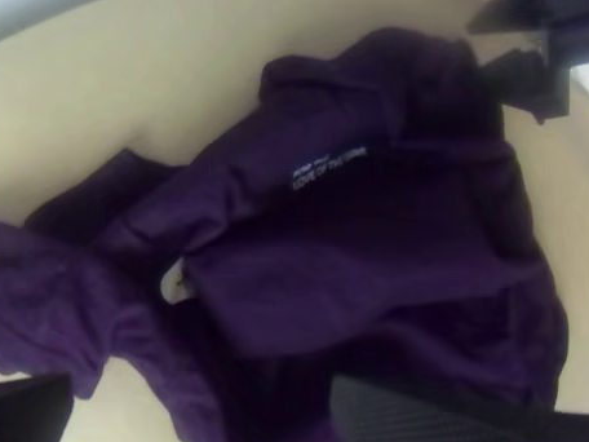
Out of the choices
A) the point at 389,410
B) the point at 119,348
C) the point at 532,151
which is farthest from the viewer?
the point at 532,151

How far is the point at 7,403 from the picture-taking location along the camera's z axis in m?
0.063

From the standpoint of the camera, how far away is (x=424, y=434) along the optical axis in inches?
2.79

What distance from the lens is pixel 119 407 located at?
26.7 cm

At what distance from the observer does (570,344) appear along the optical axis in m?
0.371

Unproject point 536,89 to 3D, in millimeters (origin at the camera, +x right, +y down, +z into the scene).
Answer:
(177, -96, 276)

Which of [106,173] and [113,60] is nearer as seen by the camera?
[106,173]

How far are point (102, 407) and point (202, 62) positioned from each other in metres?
0.305

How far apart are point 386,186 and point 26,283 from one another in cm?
25.1

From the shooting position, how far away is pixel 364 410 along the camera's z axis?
92 millimetres

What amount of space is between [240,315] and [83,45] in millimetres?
299

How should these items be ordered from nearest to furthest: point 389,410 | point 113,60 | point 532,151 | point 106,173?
1. point 389,410
2. point 106,173
3. point 113,60
4. point 532,151

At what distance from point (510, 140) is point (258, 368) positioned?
1.180 ft

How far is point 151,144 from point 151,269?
0.390 feet

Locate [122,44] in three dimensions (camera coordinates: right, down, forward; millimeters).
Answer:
(-155, -173, 379)

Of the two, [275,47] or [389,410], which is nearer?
[389,410]

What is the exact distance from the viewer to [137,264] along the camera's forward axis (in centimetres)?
27.0

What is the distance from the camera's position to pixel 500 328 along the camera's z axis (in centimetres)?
32.5

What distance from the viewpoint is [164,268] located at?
286 millimetres

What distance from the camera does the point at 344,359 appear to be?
302 mm

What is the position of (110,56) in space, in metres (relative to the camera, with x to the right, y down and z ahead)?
(-0.163, -0.159, 0.371)

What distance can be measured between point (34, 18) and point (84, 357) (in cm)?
55.8

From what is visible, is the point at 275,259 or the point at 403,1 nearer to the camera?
the point at 275,259
